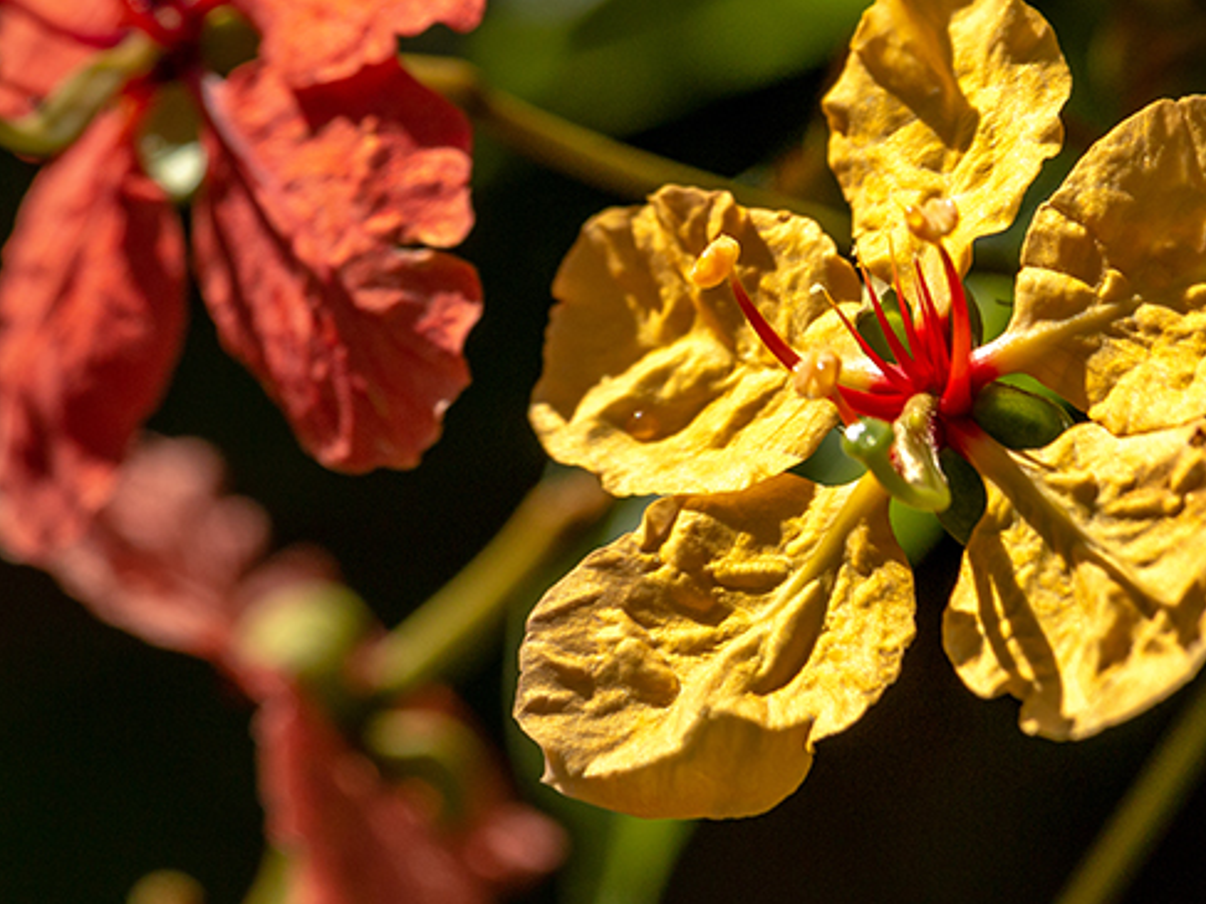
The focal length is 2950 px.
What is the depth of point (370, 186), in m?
0.125
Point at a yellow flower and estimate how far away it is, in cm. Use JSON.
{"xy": [927, 409], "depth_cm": 11.8}
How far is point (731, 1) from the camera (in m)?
0.183
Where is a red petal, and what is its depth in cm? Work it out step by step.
Location: (73, 347)
Edge pixels: (13, 556), (117, 115)
Size in pixels = √((117 − 13)² + (556 − 115)²) = 453 px
Real size ≈ 2.1 cm
Depth = focal length × real size ÷ size in pixels = 2950 × 2.1 ÷ 453 = 13.7 cm
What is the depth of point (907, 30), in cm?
11.6
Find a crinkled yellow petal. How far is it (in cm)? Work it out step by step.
Location: (714, 650)
Edge pixels: (546, 754), (892, 536)
Size in pixels = √((892 − 546)² + (754 − 536)²) = 409 px
Real size ≈ 1.6 cm
Depth = focal length × real size ÷ size in pixels = 2950 × 1.6 ÷ 409 = 11.5 cm
